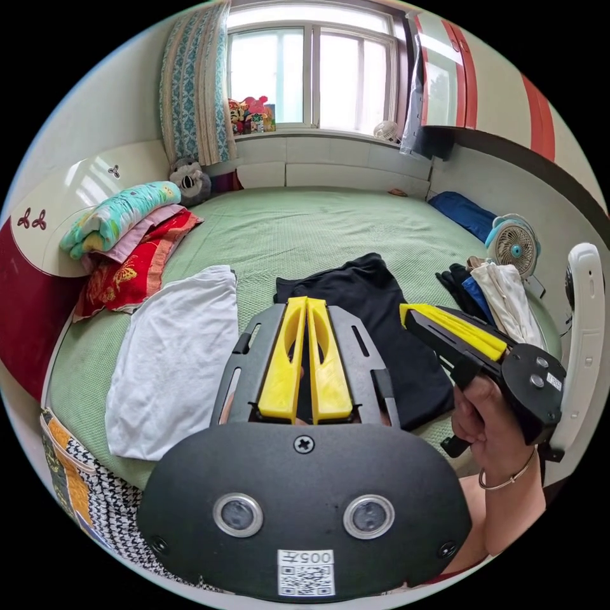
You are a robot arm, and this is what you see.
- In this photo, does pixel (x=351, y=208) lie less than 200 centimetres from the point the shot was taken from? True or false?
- true
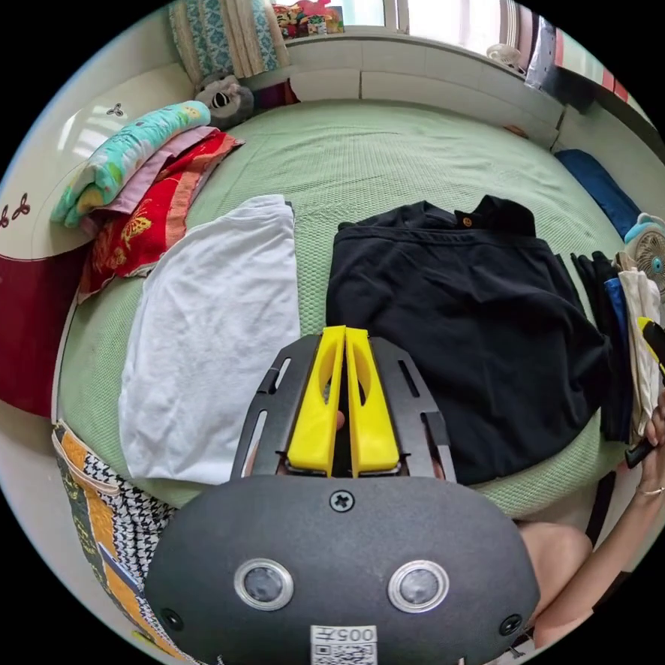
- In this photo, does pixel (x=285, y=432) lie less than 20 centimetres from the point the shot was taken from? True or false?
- true
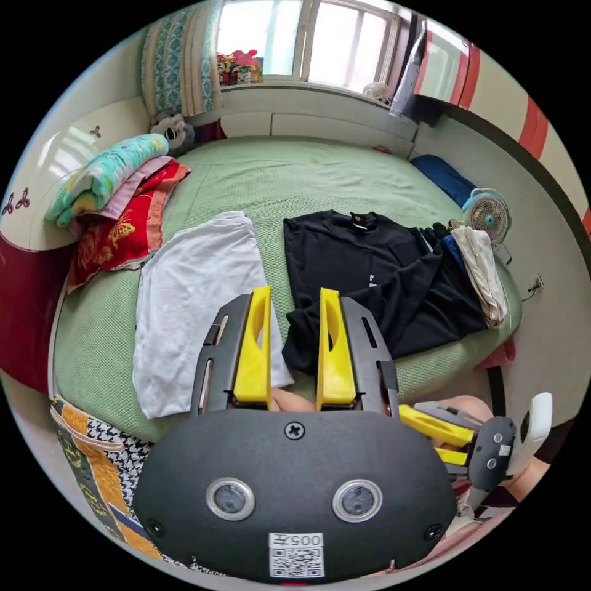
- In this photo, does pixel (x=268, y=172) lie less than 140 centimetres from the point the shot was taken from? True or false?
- true
